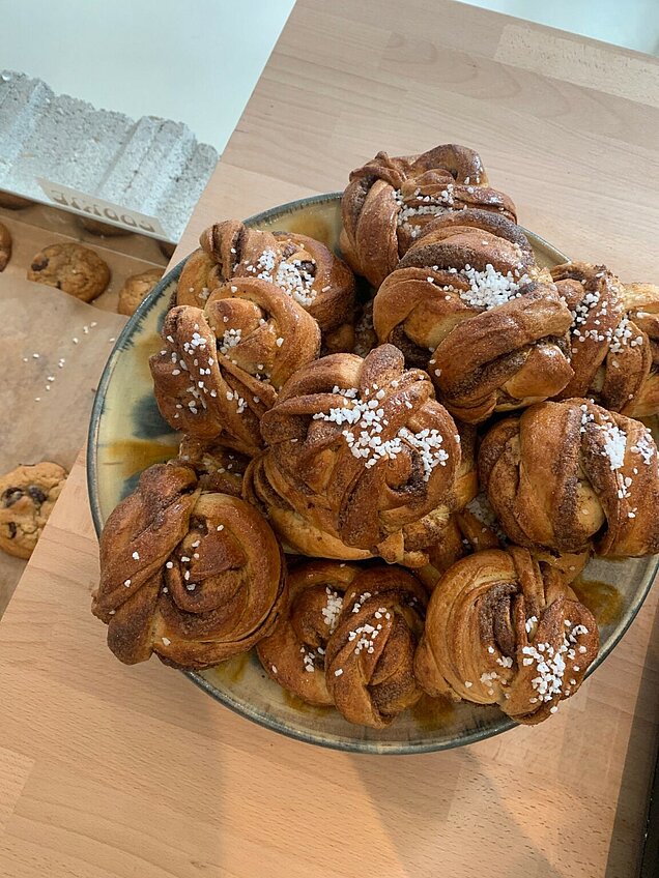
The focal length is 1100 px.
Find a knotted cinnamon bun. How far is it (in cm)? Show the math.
Position in the image: (357, 459)
Edges: (349, 558), (372, 351)
Size in pixels = sqrt((372 - 349)**2 + (558 - 351)**2) = 208 px
True size ~ 10.6 cm
Depth = focal length * true size / size in pixels = 1100 * 10.6 / 208 = 56.1 cm
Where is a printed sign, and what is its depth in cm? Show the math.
Position in the image: (102, 209)
Edges: (37, 181), (168, 236)
Size in pixels = sqrt((168 - 37)**2 + (236 - 181)**2) = 142 px
True size ~ 10.8 cm
Depth = focal length * true size / size in pixels = 1100 * 10.8 / 142 = 83.7 cm
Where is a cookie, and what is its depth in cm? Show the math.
Position in the image: (70, 270)
Edges: (32, 260), (109, 281)
Size in pixels = sqrt((109 - 32)**2 + (281 - 260)**2) = 80 px
True size ~ 6.5 cm
Depth = focal length * true size / size in pixels = 1100 * 6.5 / 80 = 89.4 cm
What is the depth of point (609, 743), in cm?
67.1
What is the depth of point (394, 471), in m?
0.551
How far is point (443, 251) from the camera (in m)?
0.585
